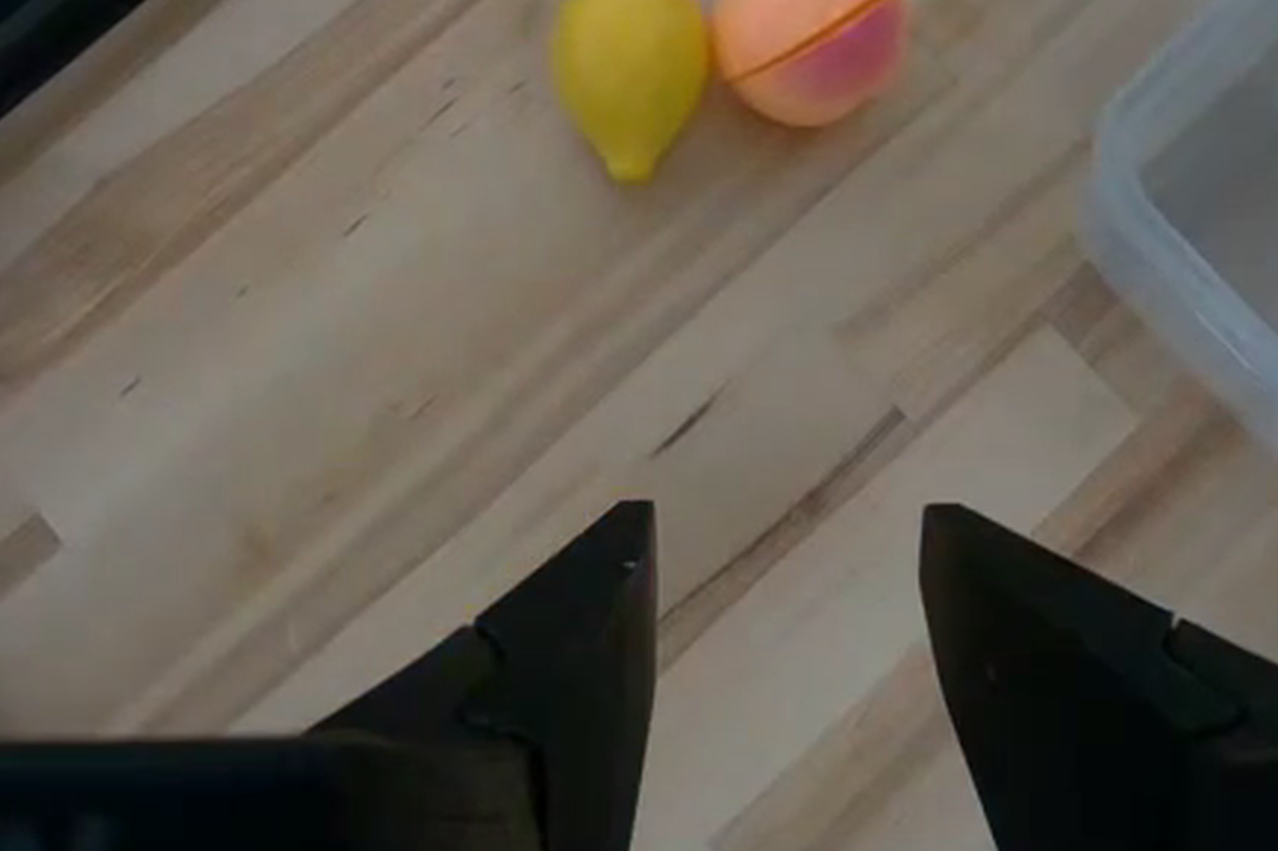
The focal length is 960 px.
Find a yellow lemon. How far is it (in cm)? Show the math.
Pixel: (628, 57)
Endpoints: (568, 116), (697, 4)
Size in the image = sqrt((697 - 568)**2 + (116 - 4)**2) = 171 px
True size ~ 4.5 cm
Distance from the camera = focal length * true size / size in the image = 960 * 4.5 / 171 = 25.3 cm
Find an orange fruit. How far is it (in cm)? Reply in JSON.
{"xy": [814, 19], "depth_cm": 24.2}
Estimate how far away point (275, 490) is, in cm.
27.0
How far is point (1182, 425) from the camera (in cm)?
28.2
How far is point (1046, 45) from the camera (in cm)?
29.0
